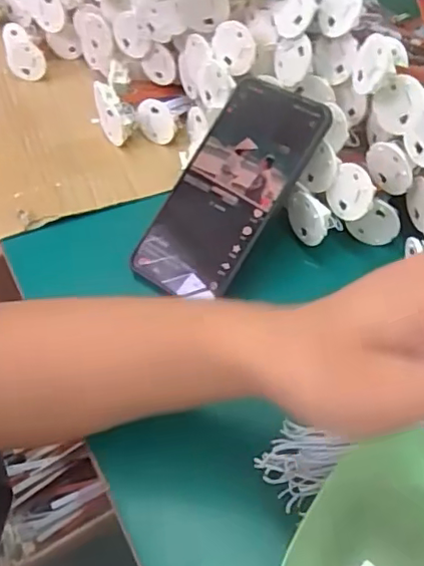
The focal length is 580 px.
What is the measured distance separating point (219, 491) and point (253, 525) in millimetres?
26

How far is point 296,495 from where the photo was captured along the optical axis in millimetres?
304

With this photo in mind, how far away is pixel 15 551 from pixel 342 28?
2.510 ft

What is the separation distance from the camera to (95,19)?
510 mm

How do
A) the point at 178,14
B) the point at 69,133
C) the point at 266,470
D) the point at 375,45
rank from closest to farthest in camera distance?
the point at 266,470, the point at 375,45, the point at 178,14, the point at 69,133

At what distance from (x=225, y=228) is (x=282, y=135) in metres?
0.075

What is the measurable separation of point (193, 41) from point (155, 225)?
0.494 feet

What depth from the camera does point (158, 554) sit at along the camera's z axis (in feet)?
0.990

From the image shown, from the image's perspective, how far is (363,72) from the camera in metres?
0.373

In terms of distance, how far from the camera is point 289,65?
41.8cm

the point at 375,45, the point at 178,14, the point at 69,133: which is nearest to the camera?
the point at 375,45

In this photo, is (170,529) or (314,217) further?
(314,217)

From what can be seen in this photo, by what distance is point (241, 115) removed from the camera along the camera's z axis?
403 mm

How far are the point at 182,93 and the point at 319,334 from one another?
1.238 ft

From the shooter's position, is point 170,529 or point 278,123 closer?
point 170,529

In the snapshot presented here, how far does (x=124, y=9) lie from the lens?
1.638 ft

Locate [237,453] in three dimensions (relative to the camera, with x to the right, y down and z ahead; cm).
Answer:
(1.5, 9.5, 33.1)

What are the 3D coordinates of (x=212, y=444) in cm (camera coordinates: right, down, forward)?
(0.1, 9.1, 33.7)

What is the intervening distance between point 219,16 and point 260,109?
88 mm

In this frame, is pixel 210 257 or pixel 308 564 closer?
pixel 308 564

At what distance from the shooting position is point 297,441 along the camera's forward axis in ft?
1.047

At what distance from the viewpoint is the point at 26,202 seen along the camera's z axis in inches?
17.99

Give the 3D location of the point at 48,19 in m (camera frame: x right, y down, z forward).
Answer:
(-0.156, -0.254, 0.560)
